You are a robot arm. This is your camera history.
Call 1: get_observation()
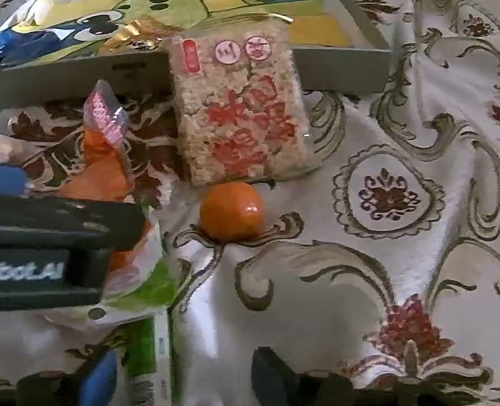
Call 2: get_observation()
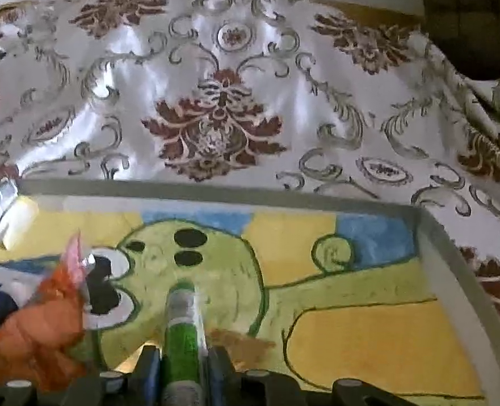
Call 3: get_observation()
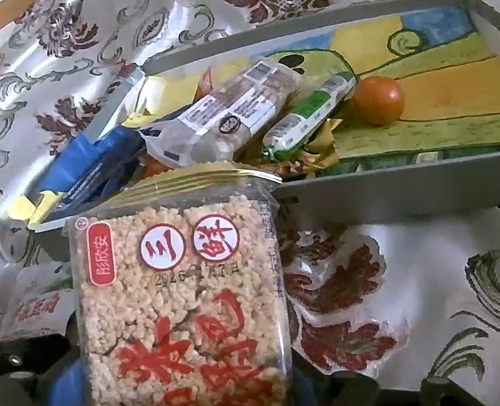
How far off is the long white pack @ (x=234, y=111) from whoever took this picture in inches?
9.8
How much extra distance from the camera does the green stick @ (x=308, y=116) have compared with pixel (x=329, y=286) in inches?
1.7
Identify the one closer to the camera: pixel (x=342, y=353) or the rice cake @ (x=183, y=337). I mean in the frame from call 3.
rice cake @ (x=183, y=337)
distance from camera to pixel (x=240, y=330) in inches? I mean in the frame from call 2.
9.3
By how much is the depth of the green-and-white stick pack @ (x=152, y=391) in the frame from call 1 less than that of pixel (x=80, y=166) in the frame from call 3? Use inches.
6.5
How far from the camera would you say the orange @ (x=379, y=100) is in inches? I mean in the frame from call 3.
10.0
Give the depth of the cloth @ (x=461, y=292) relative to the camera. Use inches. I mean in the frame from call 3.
6.9
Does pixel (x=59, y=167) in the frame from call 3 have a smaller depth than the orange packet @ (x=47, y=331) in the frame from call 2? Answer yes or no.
no
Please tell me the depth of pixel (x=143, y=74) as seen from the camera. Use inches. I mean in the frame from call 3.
16.9
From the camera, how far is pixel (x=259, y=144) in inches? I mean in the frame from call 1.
9.6
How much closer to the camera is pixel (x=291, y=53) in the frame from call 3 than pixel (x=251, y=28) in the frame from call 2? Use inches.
8.3
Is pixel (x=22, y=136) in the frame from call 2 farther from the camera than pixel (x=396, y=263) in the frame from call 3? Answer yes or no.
yes
